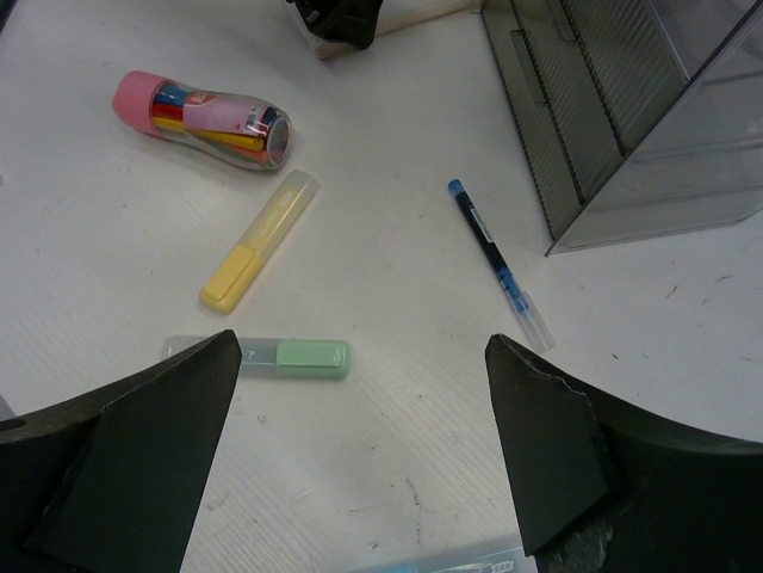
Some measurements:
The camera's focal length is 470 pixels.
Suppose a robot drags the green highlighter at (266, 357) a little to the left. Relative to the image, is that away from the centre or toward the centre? away from the centre
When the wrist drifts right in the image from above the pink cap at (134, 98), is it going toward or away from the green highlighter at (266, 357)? toward
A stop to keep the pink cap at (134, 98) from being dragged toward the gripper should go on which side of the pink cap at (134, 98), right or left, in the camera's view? right
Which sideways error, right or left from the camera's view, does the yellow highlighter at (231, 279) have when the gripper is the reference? left
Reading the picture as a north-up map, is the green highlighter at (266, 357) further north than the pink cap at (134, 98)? no
